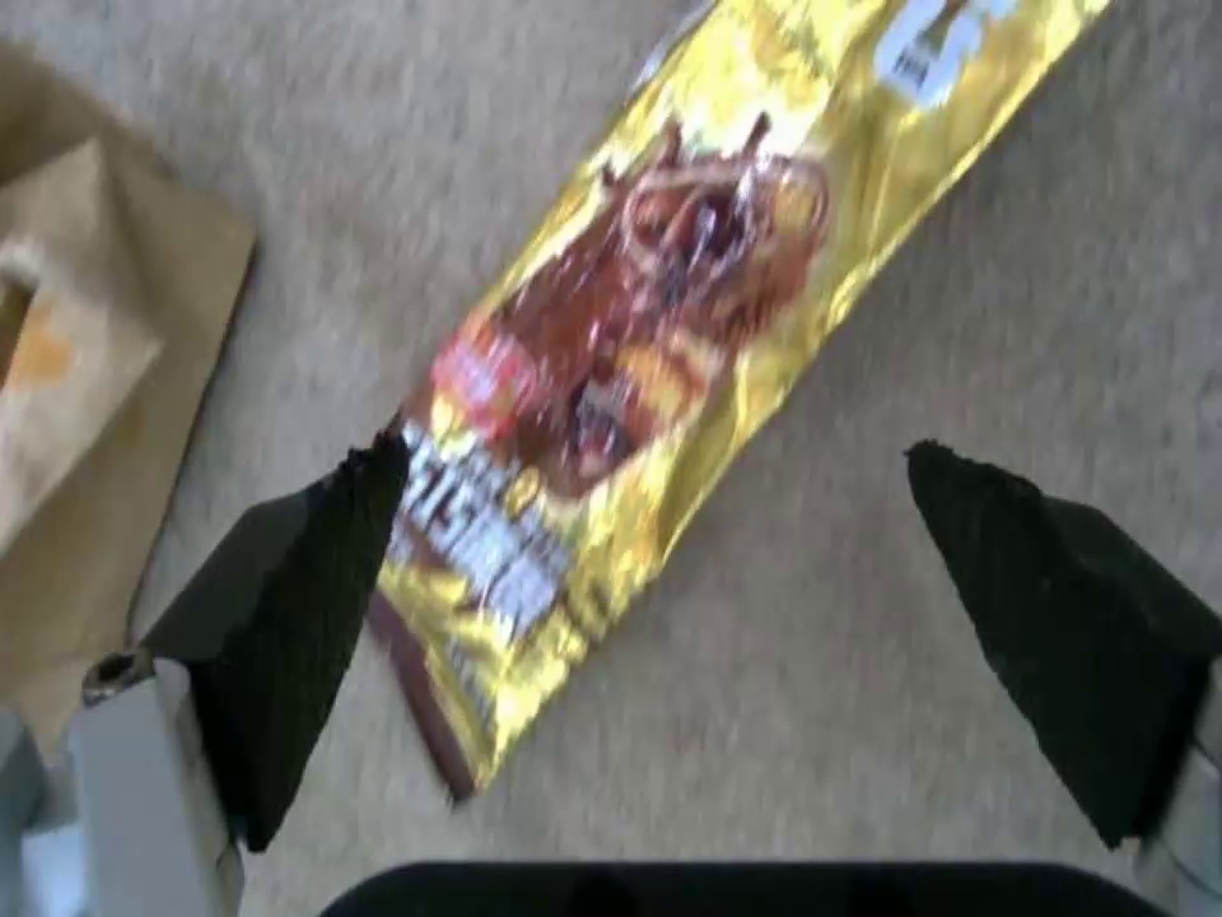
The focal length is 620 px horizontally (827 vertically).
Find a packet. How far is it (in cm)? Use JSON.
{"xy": [637, 371], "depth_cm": 16.3}
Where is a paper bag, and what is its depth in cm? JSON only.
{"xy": [91, 383], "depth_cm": 16.2}
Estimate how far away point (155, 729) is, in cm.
6.2
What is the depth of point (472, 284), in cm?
18.5
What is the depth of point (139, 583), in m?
0.215
